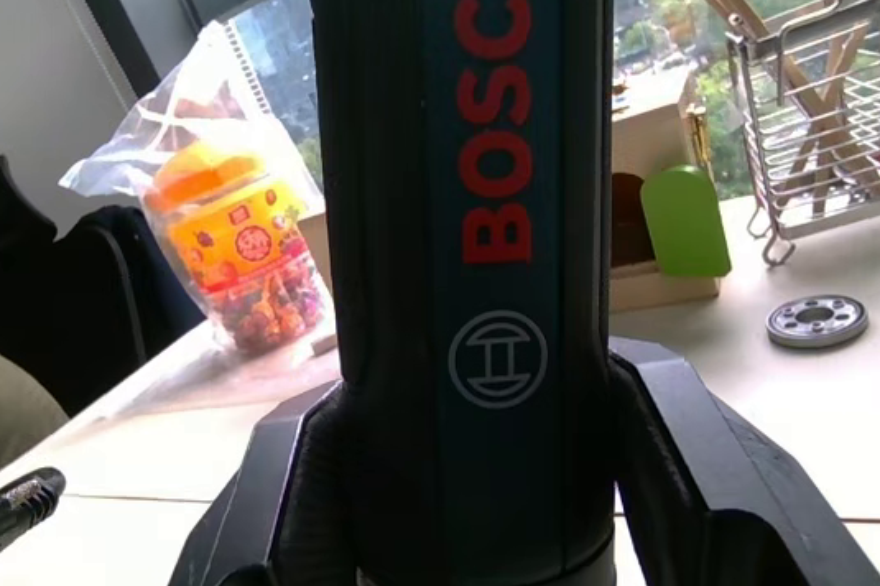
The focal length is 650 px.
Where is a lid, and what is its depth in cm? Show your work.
Location: (199, 170)
Opposite edges: (153, 187), (246, 153)
Span in pixels = sqrt((246 - 153)**2 + (187 - 153)**2) = 99 px
True span ~ 8.8 cm
Depth = focal length * true span / span in pixels = 650 * 8.8 / 99 = 57.8 cm
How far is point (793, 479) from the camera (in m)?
0.06
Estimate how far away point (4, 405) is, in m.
0.84
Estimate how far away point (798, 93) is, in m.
0.35
